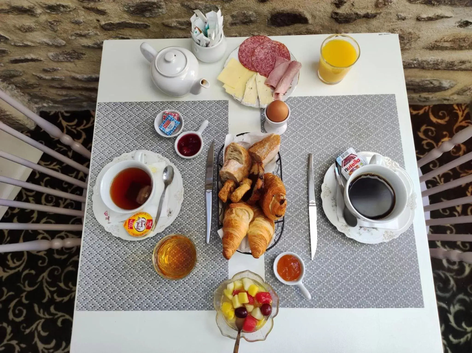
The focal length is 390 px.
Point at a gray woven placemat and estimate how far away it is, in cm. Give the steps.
Position in the image: (337, 251)
Opposite edges: (329, 96), (352, 306)
Size in the image = √((352 − 329)² + (306 − 96)²) = 211 px
Real size ≈ 43.2 cm
Distance from the camera = focal length × real size / size in the image = 390 × 43.2 / 211 = 79.8 cm
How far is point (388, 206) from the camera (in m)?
0.74
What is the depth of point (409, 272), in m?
0.78
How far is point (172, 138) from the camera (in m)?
0.86
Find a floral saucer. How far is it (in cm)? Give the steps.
Position in the image: (361, 230)
Opposite edges: (322, 199), (413, 216)
Size in the image = √((413 − 322)² + (216 − 199)²) = 93 px
Real size ≈ 18.7 cm
Distance from the camera = focal length × real size / size in the image = 390 × 18.7 / 93 = 78.4 cm
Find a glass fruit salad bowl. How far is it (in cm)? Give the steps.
Position in the image: (246, 306)
Opposite edges: (235, 274), (258, 340)
Size in the image = √((258 − 235)² + (340 − 274)²) = 70 px
Real size ≈ 12.7 cm
Distance from the camera = focal length × real size / size in the image = 390 × 12.7 / 70 = 70.8 cm
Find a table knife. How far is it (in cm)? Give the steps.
Position in the image: (312, 207)
Opposite edges: (310, 153), (312, 259)
Size in the image = √((312 − 310)² + (259 − 153)²) = 106 px
Real size ≈ 21.7 cm
Distance from the camera = focal length × real size / size in the image = 390 × 21.7 / 106 = 79.8 cm
